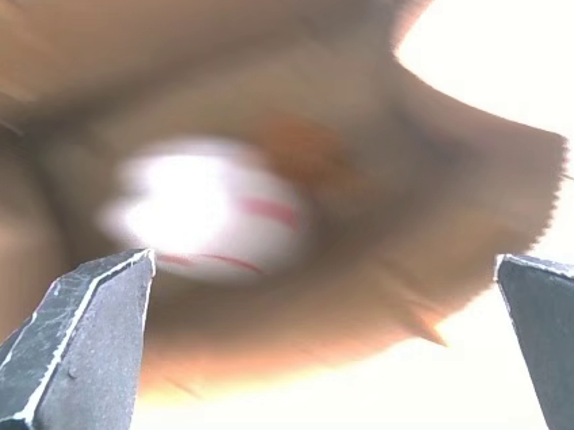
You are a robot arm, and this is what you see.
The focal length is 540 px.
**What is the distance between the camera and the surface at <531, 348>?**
roughly 0.093 m

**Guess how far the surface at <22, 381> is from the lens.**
roughly 0.062 m

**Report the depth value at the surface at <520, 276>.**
roughly 0.098 m

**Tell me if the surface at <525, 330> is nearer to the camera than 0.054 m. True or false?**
false

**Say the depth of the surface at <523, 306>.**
roughly 0.096 m

